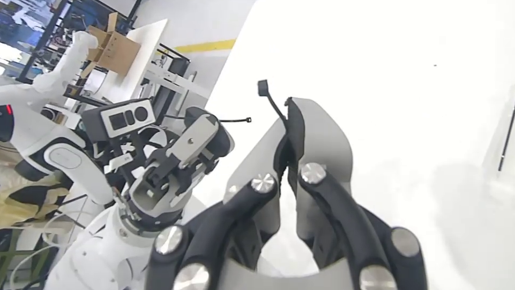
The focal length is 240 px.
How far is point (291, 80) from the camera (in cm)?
50.9
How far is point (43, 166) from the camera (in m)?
1.432
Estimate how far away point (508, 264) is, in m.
0.232
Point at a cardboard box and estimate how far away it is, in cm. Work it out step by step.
Position in the image: (116, 52)
Opposite edges: (92, 62), (126, 36)
Span in the image = sqrt((126 - 92)^2 + (62 - 36)^2) = 43 px
Real span: about 25.7 cm
Distance = focal length * real span / span in the image = 240 * 25.7 / 43 = 143.4 cm
